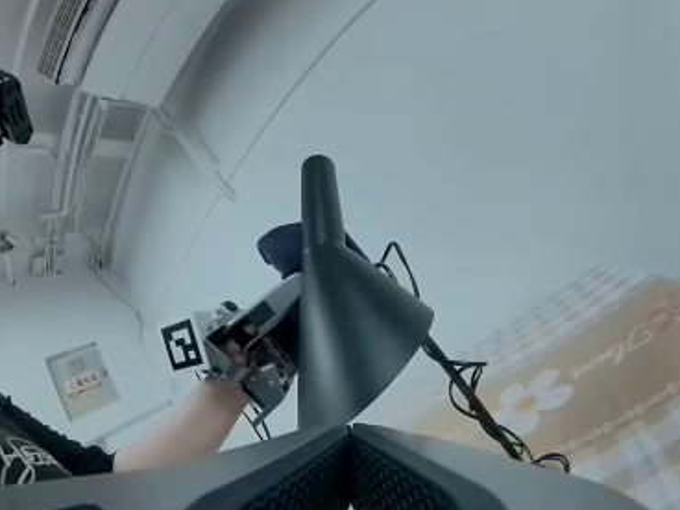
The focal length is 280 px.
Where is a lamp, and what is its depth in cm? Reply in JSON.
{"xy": [350, 313], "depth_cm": 20.3}
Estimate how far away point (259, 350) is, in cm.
30.9
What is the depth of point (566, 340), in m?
0.54
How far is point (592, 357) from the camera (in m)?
0.42
